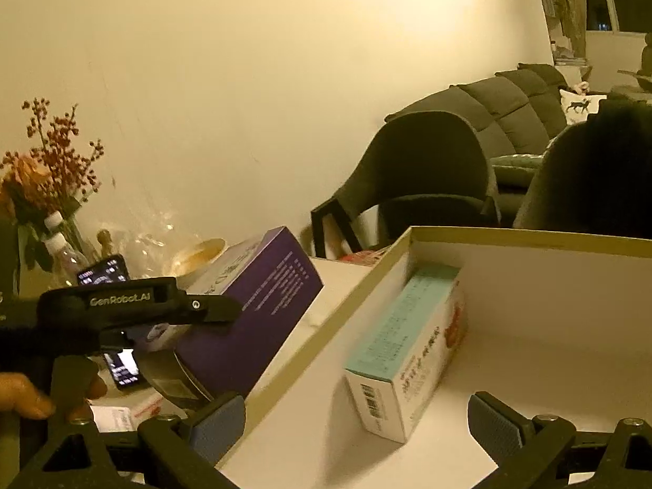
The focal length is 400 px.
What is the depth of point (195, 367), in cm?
19.3
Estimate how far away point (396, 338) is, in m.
0.282
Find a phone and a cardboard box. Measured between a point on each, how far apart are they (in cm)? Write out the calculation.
Phone: at (112, 270), depth ≈ 41.1 cm
Cardboard box: at (393, 372), depth ≈ 25.5 cm
Gap across the image ≈ 33.3 cm
Depth gap = 41.1 − 25.5 = 15.6 cm
Distance = √(gap across the image² + depth gap²) = √(33.3² + 15.6²) = 36.8 cm
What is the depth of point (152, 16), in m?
0.615
